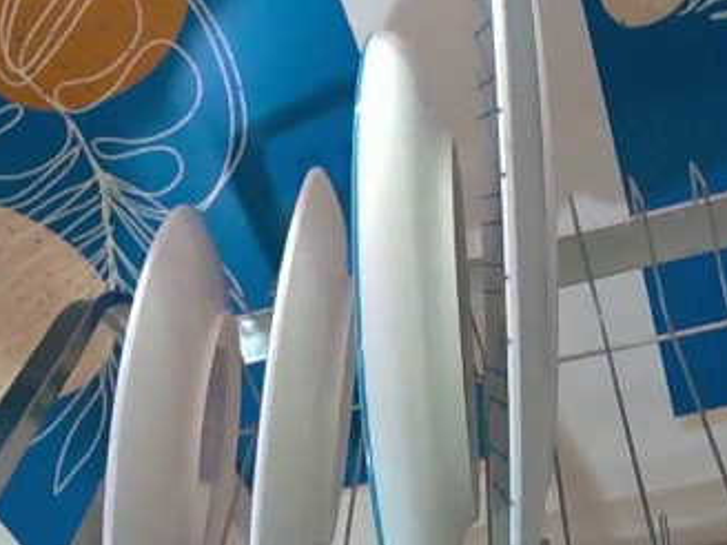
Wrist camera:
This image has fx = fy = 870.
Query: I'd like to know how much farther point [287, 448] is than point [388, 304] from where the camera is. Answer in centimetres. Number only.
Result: 4
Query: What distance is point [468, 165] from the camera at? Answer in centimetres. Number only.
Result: 52
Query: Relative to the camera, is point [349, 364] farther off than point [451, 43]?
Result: No
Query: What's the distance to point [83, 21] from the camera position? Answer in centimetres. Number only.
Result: 50
